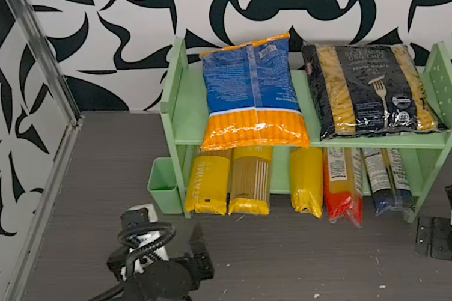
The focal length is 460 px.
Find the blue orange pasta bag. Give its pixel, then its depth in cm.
(250, 100), 78.8 cm
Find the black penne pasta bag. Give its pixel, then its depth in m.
(374, 88), 0.804 m
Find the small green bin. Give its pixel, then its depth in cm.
(162, 184), 105.1 cm
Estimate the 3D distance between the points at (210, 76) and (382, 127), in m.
0.318
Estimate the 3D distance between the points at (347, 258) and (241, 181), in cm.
28.4
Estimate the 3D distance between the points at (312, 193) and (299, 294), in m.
0.213
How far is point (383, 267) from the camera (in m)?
0.948
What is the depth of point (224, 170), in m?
0.926
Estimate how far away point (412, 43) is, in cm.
111.9
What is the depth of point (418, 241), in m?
0.753
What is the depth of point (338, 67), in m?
0.857
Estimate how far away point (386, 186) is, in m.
0.889
